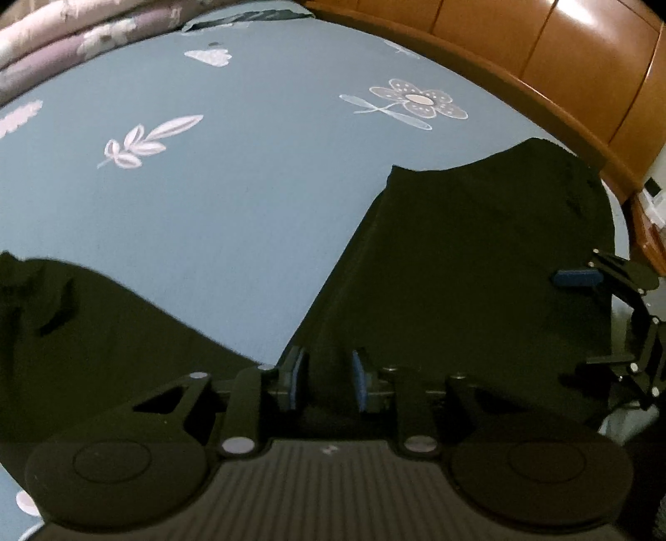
the spot at pixel x=424, y=336 camera range: 17.0 cm
depth reading for the spot at pixel x=420, y=154: 31.3 cm
camera range to the spot at pixel x=105, y=354: 14.0 cm
lens-to-spot at pixel x=285, y=301 distance: 18.4 cm
which farther the spot at pixel x=317, y=38 vs the spot at pixel x=257, y=432: the spot at pixel x=317, y=38
the spot at pixel x=489, y=125 distance from viewpoint: 42.6 cm
the spot at pixel x=257, y=432–the spot at pixel x=285, y=301 distance: 12.1 cm
